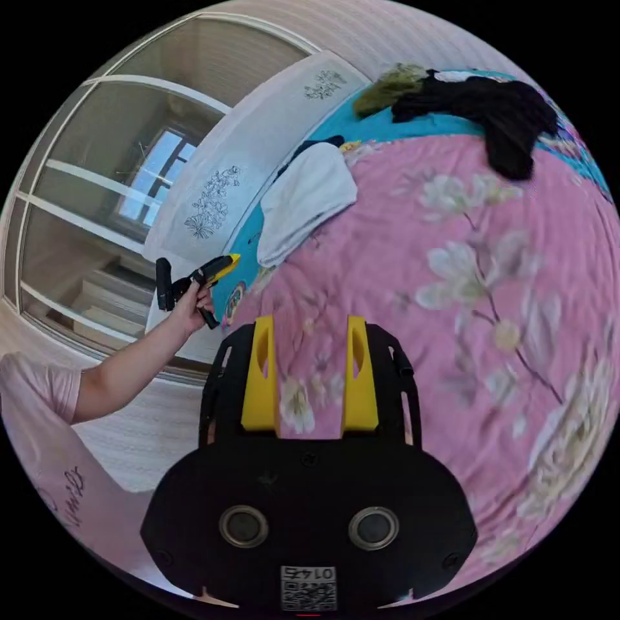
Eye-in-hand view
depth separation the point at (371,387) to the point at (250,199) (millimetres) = 652
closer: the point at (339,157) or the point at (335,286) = point at (335,286)
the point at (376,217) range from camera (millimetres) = 244
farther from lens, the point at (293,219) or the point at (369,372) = point at (293,219)
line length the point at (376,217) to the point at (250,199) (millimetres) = 729
